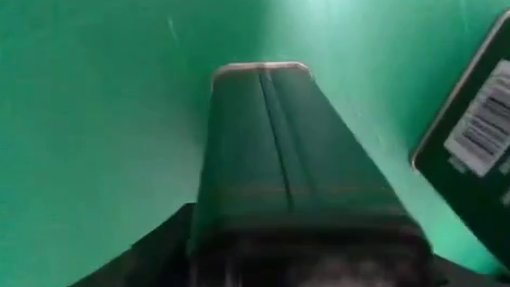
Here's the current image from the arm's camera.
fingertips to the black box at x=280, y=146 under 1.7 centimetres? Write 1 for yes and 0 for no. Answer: 0
